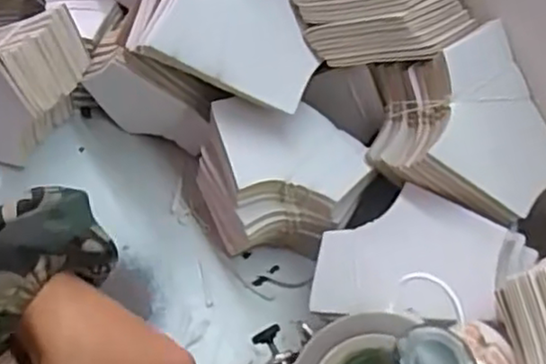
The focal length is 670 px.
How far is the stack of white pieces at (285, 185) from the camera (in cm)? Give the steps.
Endpoints: (196, 175), (374, 175)
Physical span ≈ 15.6 cm
Span in pixels = 374 − 196 = 178 px
Depth = focal length × physical span ÷ span in pixels = 670 × 15.6 ÷ 178 = 58.7 cm
